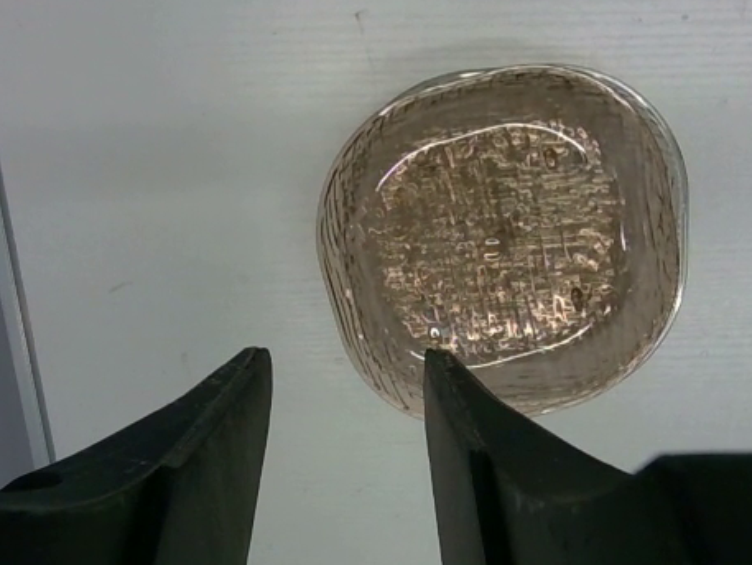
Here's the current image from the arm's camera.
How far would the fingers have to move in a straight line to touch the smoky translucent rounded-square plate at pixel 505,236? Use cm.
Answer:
roughly 15.5 centimeters
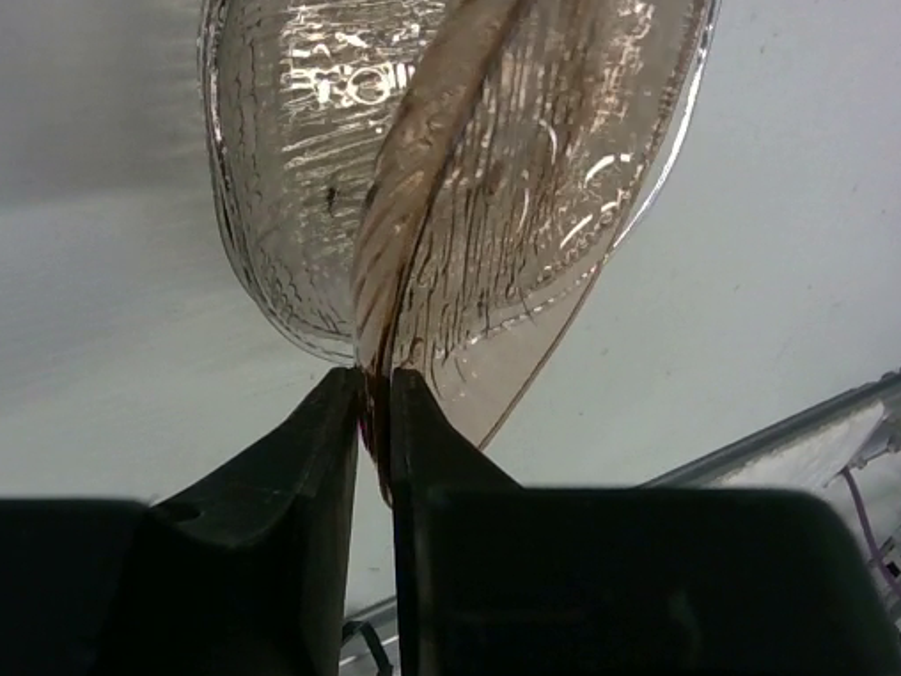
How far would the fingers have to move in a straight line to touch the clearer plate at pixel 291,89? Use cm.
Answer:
roughly 7.2 centimeters
